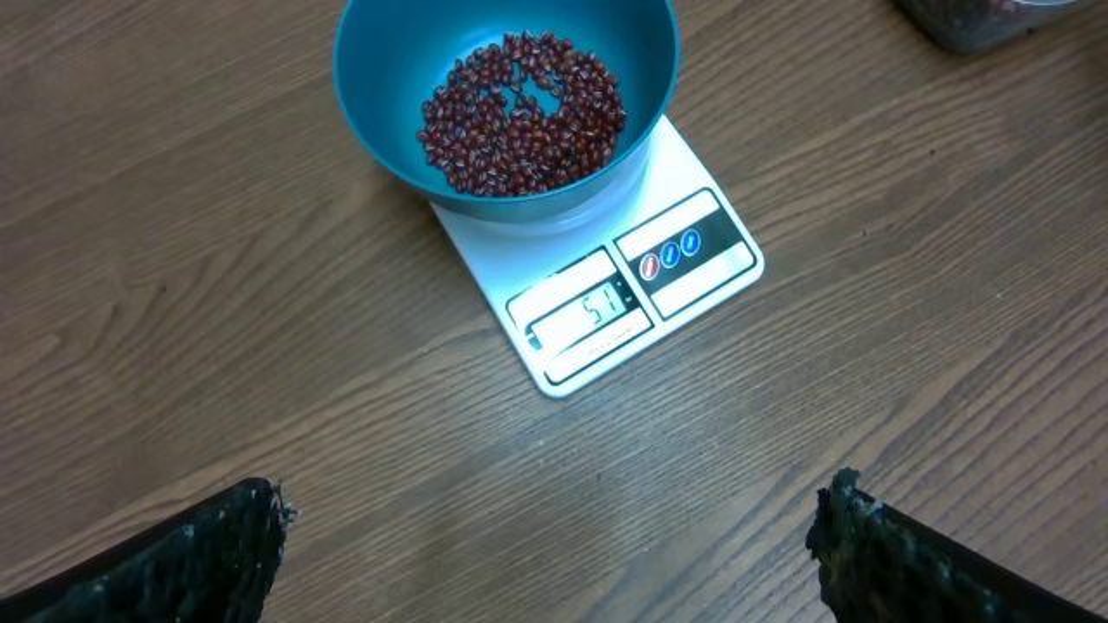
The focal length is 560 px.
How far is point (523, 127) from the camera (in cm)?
32.2
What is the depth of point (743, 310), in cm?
33.7
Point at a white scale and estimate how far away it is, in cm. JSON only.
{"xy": [598, 277], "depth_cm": 32.4}
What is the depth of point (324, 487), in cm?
31.8
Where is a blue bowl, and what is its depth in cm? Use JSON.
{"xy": [402, 40], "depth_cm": 31.1}
